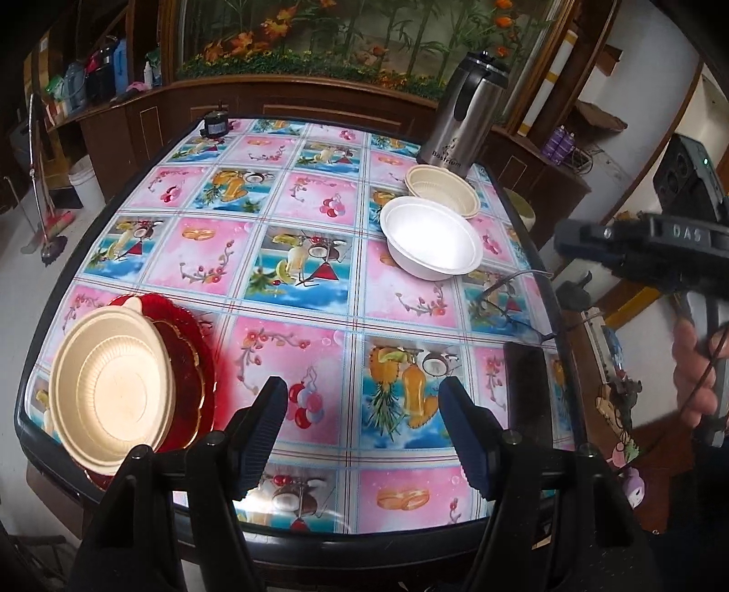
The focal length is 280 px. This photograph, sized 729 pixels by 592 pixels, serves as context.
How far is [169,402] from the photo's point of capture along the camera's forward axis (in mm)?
166

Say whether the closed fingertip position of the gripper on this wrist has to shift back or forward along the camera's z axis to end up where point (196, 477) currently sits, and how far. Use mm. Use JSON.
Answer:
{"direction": "back", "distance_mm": 78}

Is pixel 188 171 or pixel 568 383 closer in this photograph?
pixel 568 383

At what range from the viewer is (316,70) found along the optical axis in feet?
3.112

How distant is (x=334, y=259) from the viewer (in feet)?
1.212

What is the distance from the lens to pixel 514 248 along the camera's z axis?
491 millimetres

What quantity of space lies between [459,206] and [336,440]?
463 millimetres

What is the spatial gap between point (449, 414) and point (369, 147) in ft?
2.073

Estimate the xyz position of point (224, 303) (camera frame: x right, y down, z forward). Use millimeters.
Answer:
(-164, -3, 300)

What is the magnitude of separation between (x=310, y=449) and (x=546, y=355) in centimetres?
36.3

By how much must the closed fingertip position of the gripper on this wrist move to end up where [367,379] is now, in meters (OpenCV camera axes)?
(0.004, 0.043, 0.162)

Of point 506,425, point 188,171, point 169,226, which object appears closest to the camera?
point 506,425

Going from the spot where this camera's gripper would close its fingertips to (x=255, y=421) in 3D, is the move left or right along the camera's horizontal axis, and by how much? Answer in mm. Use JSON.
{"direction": "left", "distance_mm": 36}

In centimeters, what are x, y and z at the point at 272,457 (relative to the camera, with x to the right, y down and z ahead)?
(-8.6, 14.3, 22.7)

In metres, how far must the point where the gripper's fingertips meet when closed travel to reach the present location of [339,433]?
0.155

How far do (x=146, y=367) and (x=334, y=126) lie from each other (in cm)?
66.9

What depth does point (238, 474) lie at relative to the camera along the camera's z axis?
62 millimetres

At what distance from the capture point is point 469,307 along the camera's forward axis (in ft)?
1.243

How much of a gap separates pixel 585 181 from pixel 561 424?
165.4 centimetres

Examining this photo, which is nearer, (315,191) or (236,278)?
(236,278)

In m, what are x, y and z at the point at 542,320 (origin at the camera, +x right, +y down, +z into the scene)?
(0.302, 0.024, 0.405)

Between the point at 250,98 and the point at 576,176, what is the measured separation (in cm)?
181.8

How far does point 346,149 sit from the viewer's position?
0.547 m

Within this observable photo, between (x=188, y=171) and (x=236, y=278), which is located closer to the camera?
(x=236, y=278)

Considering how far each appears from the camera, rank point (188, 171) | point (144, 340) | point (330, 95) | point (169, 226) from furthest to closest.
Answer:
1. point (330, 95)
2. point (188, 171)
3. point (169, 226)
4. point (144, 340)

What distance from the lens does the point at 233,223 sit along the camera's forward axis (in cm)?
36.6

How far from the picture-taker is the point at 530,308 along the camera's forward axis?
41.2 centimetres
